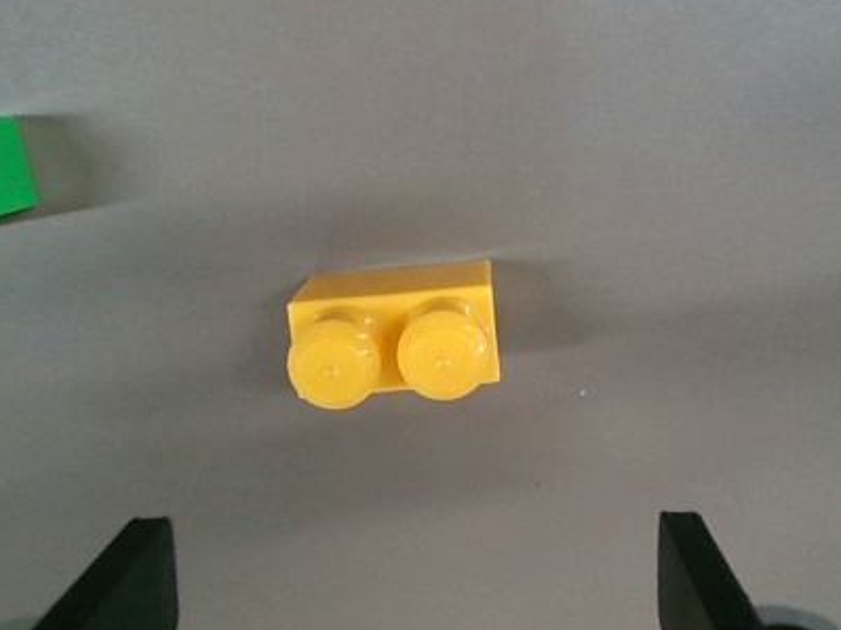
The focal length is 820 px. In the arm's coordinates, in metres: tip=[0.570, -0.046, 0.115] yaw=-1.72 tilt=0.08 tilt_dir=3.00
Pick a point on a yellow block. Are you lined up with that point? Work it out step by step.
Yellow block: pixel (374, 329)
Going straight down, the gripper lands at: (436, 396)
Offset right in the picture ≈ -0.019 m
Offset up in the picture ≈ 0.017 m
Picture right, in the arm's axes = (cos(yaw), sin(yaw)) = (cos(-1.72), sin(-1.72)) = (-0.149, -0.989)
Picture up, in the arm's axes = (-sin(yaw), cos(yaw)) = (0.989, -0.149)
Move = offset right · picture right + offset up · picture up = -0.019 · (-0.149, -0.989) + 0.017 · (0.989, -0.149) = (0.020, 0.016) m
New position = tip + move = (0.570, -0.046) + (0.020, 0.016) = (0.590, -0.030) m
Length of the move = √(0.020² + 0.016²) = 0.026 m
Lined up (within 0.02 m)? 0.026 ≥ 0.02, so no
